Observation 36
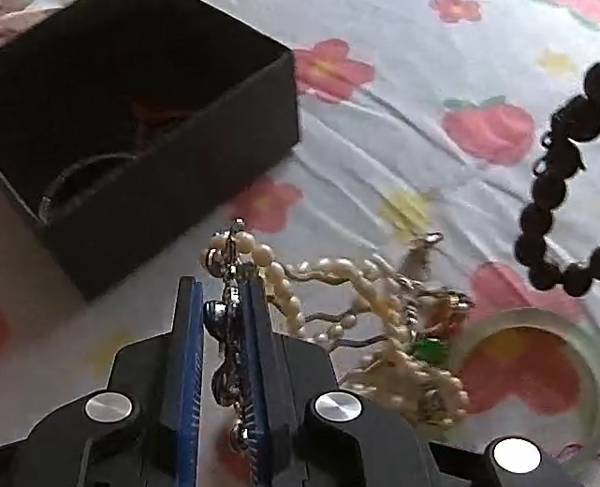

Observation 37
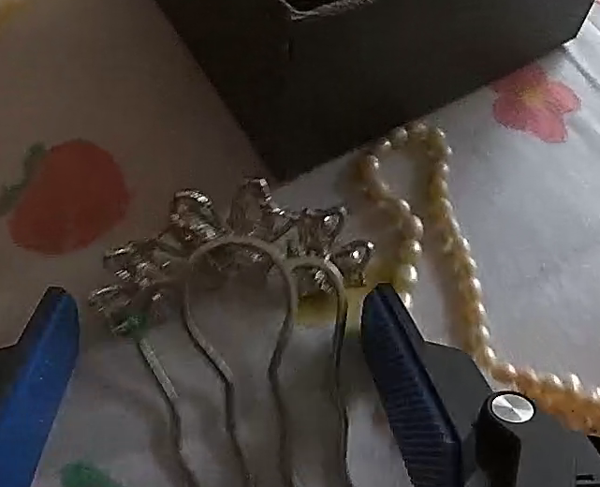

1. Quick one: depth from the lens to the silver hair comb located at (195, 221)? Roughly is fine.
13 centimetres
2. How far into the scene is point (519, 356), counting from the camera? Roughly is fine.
13 centimetres
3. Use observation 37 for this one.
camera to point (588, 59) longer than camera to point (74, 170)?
Yes
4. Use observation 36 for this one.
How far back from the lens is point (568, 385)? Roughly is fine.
20 centimetres
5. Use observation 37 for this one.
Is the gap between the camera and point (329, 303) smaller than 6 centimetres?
No
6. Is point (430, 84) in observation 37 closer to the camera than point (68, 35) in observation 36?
Yes
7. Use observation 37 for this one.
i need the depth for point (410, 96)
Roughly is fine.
15 centimetres
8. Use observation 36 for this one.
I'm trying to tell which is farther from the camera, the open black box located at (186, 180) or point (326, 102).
Point (326, 102)
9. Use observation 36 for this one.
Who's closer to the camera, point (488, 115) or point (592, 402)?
Point (592, 402)
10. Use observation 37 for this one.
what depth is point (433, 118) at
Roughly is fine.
16 centimetres
